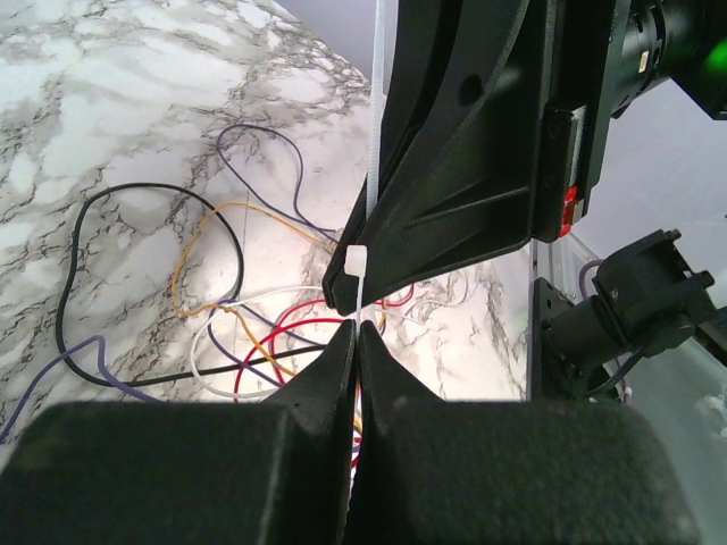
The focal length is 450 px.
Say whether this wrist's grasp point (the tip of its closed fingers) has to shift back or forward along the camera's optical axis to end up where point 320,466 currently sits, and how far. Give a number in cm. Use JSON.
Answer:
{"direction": "back", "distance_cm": 10.2}

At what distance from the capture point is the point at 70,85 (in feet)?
0.98

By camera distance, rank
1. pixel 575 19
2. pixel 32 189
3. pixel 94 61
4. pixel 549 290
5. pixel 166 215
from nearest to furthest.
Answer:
1. pixel 575 19
2. pixel 32 189
3. pixel 166 215
4. pixel 94 61
5. pixel 549 290

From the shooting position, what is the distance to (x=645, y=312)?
359 mm

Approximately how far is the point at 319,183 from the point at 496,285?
0.22 meters

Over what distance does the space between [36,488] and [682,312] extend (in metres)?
0.42

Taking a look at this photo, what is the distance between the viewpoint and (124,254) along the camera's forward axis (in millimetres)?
250

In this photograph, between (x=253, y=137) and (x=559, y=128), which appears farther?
(x=253, y=137)

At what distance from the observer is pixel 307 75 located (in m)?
0.50

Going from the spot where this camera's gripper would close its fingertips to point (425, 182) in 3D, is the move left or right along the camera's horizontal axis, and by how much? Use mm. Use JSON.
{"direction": "right", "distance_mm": 26}

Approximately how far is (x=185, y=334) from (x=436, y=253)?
0.15 m

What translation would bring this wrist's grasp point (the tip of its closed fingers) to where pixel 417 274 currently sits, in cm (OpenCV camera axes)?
(2.6, -1.8, 1.3)

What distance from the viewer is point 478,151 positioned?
6.10 inches

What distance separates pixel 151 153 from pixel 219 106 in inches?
3.90

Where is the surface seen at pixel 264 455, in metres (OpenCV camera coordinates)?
(-0.007, 0.013, 0.032)

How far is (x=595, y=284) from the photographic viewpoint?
1.374ft

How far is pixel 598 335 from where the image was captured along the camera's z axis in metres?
0.41

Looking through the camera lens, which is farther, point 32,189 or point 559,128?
point 32,189

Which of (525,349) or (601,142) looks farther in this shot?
(525,349)

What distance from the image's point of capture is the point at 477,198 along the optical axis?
158 millimetres

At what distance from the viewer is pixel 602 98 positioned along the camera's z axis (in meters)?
0.14

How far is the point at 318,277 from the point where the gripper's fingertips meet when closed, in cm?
18.3

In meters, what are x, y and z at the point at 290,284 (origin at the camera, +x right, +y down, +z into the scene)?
(-0.051, 0.007, 0.310)

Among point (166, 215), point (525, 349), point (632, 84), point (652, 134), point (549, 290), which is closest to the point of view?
point (632, 84)

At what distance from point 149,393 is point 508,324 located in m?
0.34

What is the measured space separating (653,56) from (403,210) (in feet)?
0.42

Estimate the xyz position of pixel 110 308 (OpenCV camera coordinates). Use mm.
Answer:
(-131, 18, 229)
